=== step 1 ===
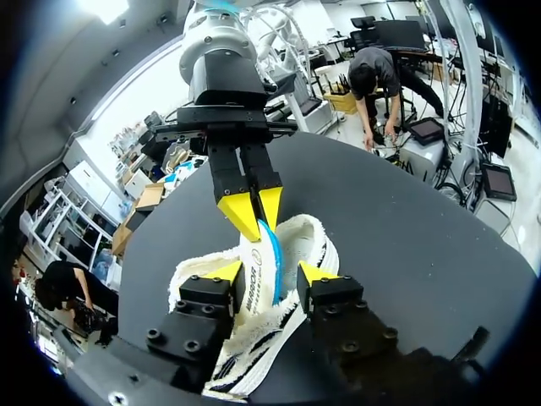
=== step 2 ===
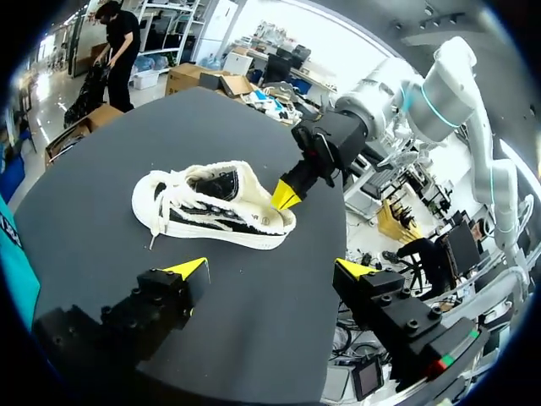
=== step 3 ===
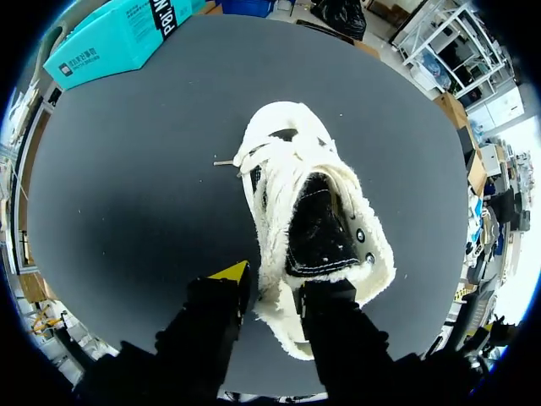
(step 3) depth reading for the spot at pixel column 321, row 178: 11.3 centimeters
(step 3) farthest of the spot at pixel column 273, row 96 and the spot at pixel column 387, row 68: the spot at pixel column 387, row 68
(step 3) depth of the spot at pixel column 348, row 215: 11.5 centimeters
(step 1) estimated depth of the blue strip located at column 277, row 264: 11.6 centimeters
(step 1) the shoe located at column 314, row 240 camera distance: 13.9 centimeters
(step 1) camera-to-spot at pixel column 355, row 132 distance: 153.3 centimeters
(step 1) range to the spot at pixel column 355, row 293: 7.2 centimeters
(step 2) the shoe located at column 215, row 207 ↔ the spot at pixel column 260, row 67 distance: 459.3 centimeters
